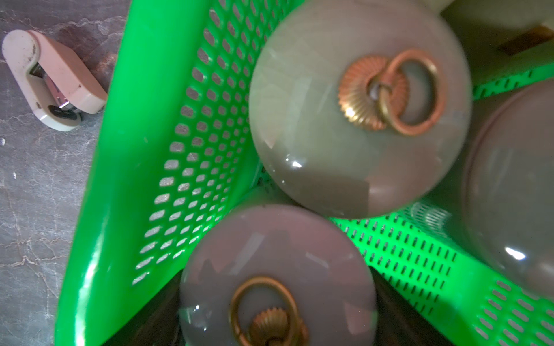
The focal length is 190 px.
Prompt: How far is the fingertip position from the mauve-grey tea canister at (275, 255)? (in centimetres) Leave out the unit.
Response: 4

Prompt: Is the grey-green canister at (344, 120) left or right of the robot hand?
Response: right

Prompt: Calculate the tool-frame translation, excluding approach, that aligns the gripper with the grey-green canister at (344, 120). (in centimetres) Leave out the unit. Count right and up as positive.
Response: 2, 7

